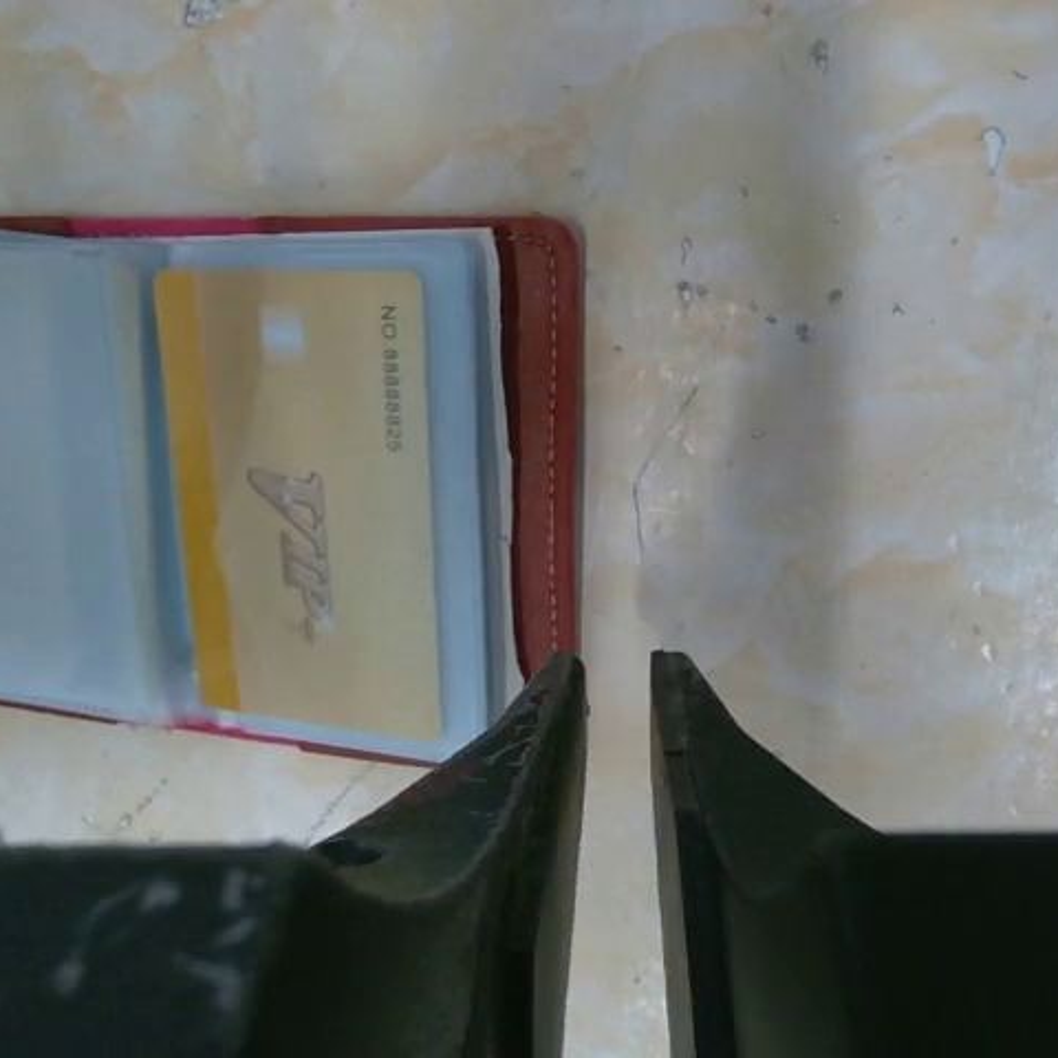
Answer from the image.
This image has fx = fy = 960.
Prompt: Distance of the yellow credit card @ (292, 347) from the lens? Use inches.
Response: approx. 6.6 inches

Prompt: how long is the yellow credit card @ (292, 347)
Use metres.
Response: approx. 0.085 metres

